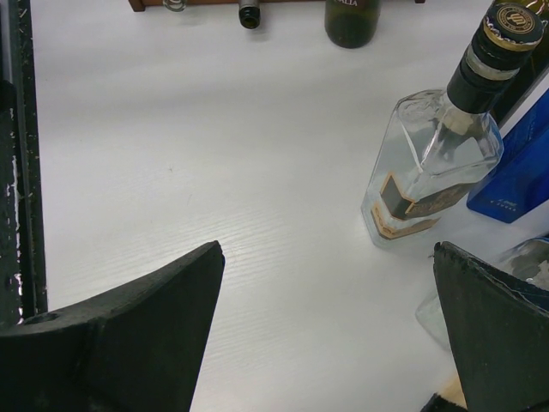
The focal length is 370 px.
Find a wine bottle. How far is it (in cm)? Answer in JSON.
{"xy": [354, 27], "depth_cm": 49.0}
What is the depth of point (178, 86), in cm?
48.1
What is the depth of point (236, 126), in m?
0.464
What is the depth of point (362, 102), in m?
0.491
